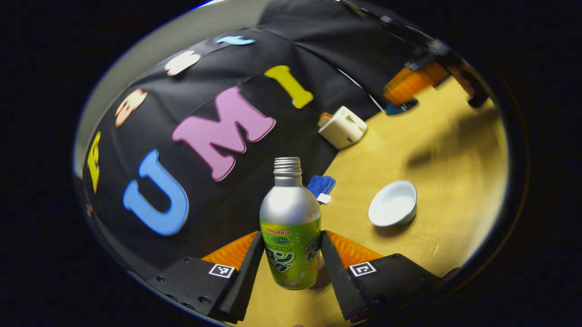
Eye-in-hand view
depth from camera for the toaster located at (342, 127)
About 59.2 centimetres.

Is the green label located at (291, 251) more distant from the camera than 4.7 centimetres? Answer yes or no.
Yes

What depth does the camera see pixel (218, 173) at?
49.6 centimetres from the camera.

Say the depth of pixel (284, 196).
Maybe 11.6 centimetres.

From where this photo was taken, how far away is pixel (307, 272)?
Looks like 11.2 centimetres.

Looking at this photo, would you say pixel (323, 162) is nearer to the camera than pixel (173, 197)? Answer yes or no.
No

Report the depth value at pixel (323, 148).
68.5 centimetres, roughly.

How far is pixel (331, 114) from me, looking through this camera?
Roughly 65.8 centimetres from the viewpoint.

